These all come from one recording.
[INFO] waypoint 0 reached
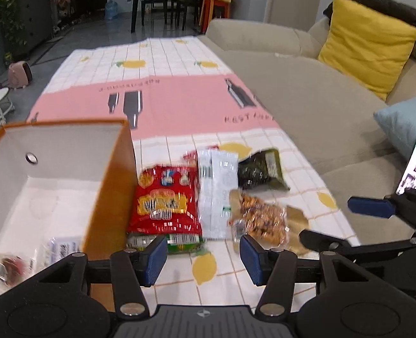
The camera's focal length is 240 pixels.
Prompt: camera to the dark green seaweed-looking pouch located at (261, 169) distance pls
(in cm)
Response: 35.7

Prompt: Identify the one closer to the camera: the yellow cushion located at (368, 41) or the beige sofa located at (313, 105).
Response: beige sofa

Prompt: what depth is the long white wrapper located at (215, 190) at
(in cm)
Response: 31.8

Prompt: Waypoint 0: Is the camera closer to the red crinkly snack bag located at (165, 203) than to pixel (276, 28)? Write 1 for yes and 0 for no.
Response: 1

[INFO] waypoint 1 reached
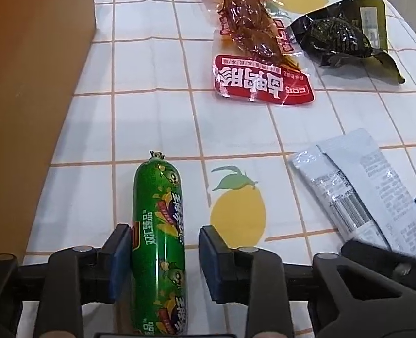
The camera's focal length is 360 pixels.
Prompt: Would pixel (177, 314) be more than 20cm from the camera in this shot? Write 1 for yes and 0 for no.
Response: 0

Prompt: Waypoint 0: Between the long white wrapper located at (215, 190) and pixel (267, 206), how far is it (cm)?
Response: 7.4

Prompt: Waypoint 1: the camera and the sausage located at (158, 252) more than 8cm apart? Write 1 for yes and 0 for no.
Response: 1

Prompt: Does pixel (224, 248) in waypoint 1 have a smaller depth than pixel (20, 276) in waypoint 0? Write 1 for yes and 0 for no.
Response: 1

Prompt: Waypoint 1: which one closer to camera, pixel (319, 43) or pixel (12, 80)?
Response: pixel (12, 80)

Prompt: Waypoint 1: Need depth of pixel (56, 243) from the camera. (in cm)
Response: 15.9

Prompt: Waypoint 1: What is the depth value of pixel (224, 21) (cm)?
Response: 24.8

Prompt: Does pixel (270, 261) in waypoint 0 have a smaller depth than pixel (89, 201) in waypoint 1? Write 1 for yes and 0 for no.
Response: 1

